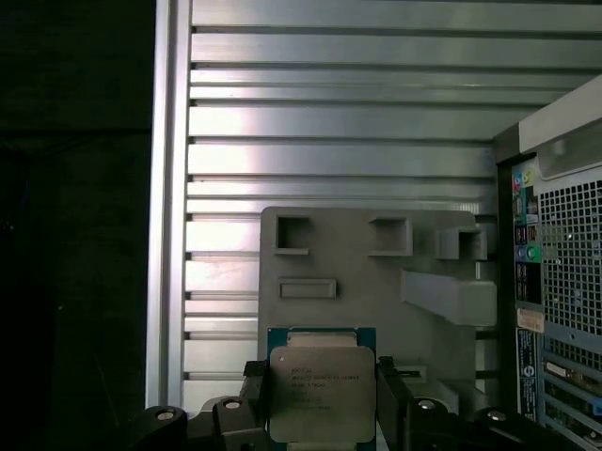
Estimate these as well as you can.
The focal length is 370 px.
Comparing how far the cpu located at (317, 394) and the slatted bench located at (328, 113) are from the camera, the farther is the slatted bench.
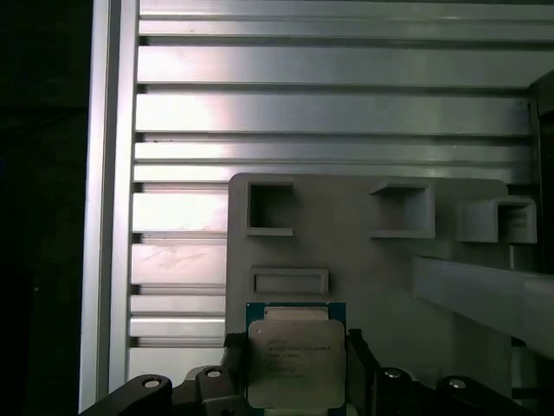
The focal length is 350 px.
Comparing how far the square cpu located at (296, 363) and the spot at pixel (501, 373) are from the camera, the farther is the spot at pixel (501, 373).
